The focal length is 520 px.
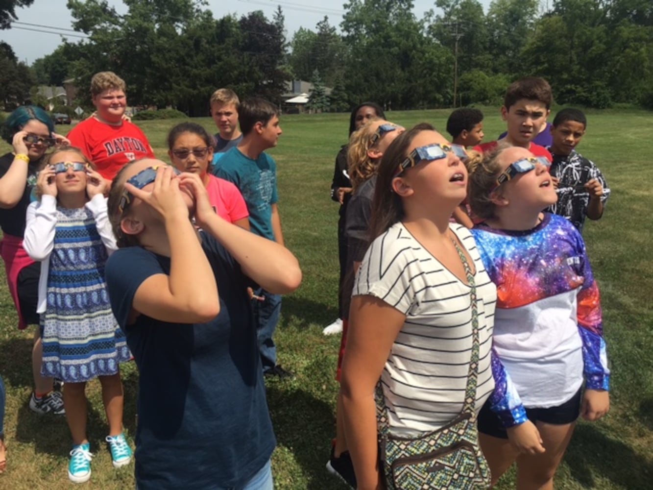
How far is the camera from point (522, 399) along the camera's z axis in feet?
7.06

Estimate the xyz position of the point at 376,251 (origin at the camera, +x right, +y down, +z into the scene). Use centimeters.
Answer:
(17, 2, 174)

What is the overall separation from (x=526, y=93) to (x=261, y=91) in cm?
5573

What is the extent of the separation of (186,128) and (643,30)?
71.2 metres

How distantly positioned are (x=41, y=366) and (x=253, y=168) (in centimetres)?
206

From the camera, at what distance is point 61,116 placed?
4378 cm

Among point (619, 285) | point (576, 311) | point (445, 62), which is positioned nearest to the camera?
point (576, 311)

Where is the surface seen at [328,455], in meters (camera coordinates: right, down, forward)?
(0.02, 1.41, 3.49)

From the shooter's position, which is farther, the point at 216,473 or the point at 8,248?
the point at 8,248

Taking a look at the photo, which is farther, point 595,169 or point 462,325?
point 595,169

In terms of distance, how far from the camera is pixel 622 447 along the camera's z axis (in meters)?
3.49

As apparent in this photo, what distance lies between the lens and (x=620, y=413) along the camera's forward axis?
12.6 ft

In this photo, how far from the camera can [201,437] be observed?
175cm

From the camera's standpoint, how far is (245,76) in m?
54.8

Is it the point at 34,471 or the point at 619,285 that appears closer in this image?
the point at 34,471

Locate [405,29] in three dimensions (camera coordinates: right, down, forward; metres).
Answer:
(11.52, -31.26, 75.81)

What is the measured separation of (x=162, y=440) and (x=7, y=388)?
10.9ft

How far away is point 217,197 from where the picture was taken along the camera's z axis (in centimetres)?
323

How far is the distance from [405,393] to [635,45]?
6961 centimetres

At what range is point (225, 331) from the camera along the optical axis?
68.0 inches

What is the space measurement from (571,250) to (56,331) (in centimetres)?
284

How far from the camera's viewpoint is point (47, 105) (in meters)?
53.2

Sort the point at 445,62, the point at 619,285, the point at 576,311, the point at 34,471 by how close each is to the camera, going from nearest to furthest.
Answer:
the point at 576,311 → the point at 34,471 → the point at 619,285 → the point at 445,62
